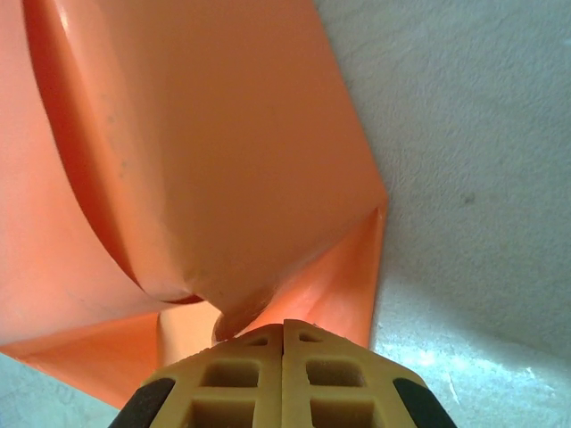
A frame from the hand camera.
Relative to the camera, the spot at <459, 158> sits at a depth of nine centimetres.
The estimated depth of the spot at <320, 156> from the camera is nine centimetres.
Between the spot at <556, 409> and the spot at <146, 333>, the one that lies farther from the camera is the spot at <146, 333>.
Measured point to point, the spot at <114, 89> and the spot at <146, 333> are fifteen centimetres apart.
